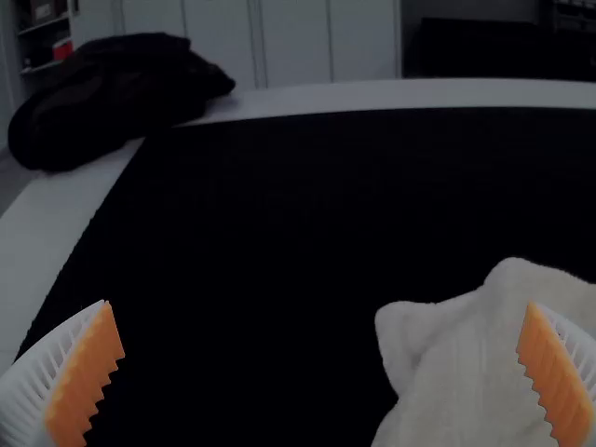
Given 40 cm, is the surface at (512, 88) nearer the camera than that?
nope

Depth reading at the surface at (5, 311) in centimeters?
approximately 40.5 cm

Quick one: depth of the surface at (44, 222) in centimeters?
approximately 54.3 cm

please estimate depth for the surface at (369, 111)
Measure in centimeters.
approximately 70.5 cm

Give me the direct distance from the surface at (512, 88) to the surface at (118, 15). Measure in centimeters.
approximately 300.6 cm

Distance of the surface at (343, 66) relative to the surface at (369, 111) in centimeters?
approximately 263.7 cm

